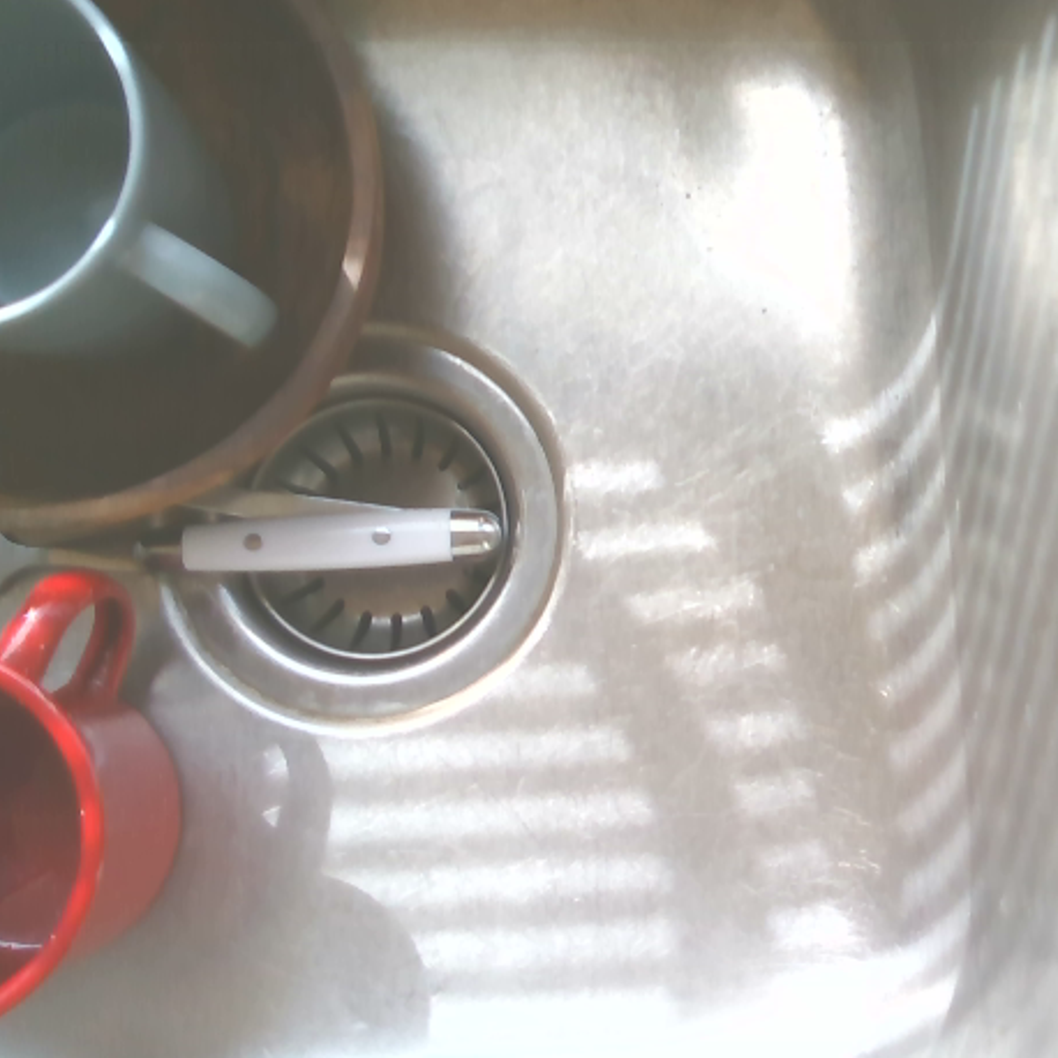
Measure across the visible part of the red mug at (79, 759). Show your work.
True size ≈ 9.4 cm
Edge pixels: (79, 574), (79, 952)
Size in the image = 952 − 574 = 378 px
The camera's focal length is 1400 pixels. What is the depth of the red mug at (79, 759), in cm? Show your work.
Distance = focal length × true size ÷ size in the image = 1400 × 9.4 ÷ 378 = 34.8 cm
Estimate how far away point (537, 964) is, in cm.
40.9
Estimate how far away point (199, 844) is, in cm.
40.8
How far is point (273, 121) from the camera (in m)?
0.397
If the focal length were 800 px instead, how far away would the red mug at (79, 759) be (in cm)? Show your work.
Distance = focal length × true size ÷ size in the image = 800 × 9.4 ÷ 378 = 19.9 cm
